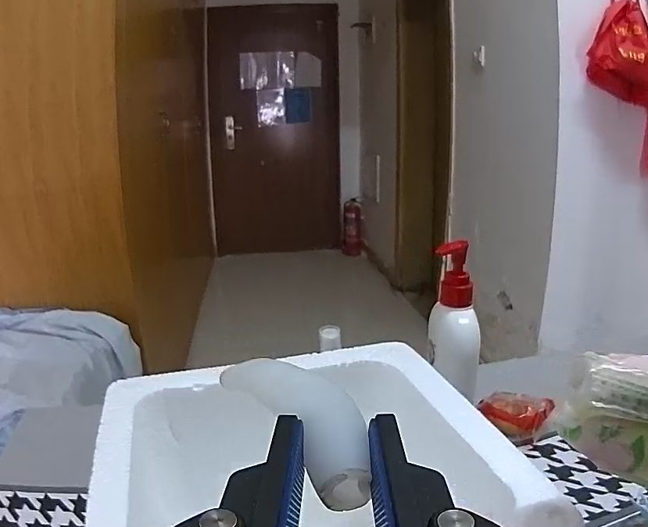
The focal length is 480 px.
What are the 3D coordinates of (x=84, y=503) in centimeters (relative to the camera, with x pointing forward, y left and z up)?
(34.7, 21.4, -20.7)

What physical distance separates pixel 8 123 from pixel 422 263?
2.391 metres

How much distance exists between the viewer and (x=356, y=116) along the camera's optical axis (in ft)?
12.371

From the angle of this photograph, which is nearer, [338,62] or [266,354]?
[266,354]

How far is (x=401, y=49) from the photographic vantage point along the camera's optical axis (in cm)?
259.5

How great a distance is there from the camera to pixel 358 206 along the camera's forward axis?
383.7cm

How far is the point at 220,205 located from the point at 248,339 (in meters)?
1.696

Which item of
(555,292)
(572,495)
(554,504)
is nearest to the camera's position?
(554,504)

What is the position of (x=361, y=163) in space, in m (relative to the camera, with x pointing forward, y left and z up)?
(3.788, -0.297, 0.805)

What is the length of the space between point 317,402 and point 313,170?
3.803 m

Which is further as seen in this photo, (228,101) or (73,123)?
(228,101)

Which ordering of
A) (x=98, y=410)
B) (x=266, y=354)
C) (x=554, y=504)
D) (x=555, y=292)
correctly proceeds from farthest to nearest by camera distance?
(x=266, y=354) > (x=555, y=292) > (x=98, y=410) > (x=554, y=504)

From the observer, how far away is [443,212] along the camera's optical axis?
2.358m

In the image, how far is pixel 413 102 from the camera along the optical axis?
8.789 feet

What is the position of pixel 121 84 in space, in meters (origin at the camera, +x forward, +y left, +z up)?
(1.246, 0.586, 0.528)

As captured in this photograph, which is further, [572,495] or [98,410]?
[98,410]

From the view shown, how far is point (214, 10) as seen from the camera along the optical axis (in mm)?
3379

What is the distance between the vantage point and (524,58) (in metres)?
1.416

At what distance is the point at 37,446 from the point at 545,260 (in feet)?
4.698

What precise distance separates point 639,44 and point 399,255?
2008 mm

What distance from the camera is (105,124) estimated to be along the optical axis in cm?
120.9

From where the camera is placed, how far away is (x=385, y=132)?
306.4cm

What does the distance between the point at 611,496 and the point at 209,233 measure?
3390 mm
